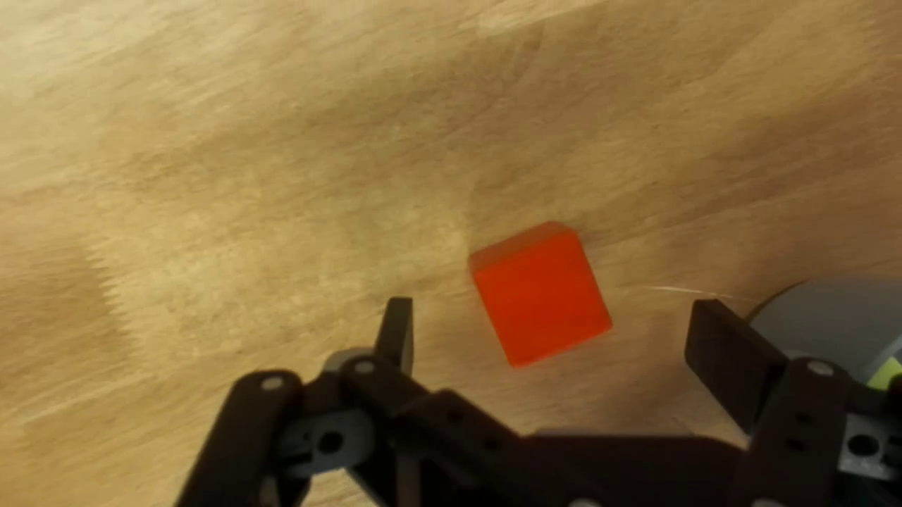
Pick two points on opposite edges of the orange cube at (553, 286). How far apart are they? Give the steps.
True size ≈ 3.2 cm
Edge pixels: (488, 314), (592, 271)
Apparent size = √((592 - 488)² + (314 - 271)²) = 113 px
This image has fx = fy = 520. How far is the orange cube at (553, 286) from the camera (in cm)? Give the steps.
Distance from the camera = focal length · true size / apparent size = 520 · 3.2 / 113 = 14.7 cm
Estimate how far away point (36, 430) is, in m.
0.181
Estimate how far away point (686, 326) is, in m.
0.183
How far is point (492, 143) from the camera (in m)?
0.170
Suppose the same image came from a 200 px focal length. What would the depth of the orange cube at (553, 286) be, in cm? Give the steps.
Distance from the camera = focal length · true size / apparent size = 200 · 3.2 / 113 = 5.7 cm
